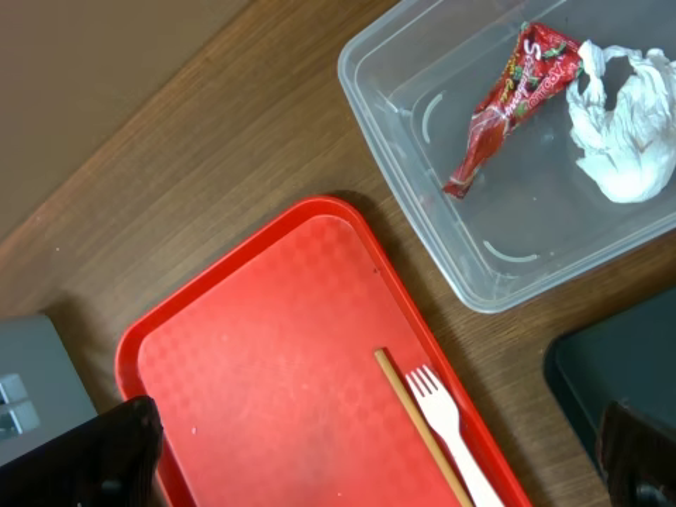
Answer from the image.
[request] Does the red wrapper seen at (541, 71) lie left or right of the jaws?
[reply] right
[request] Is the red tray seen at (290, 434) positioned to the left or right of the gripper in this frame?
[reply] left
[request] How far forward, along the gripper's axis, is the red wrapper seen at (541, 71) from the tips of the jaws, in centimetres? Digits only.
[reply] 27.7
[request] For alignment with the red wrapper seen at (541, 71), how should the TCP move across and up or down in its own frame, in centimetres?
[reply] 11.4 to the right, 5.4 up
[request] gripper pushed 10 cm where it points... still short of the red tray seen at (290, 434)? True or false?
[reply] true
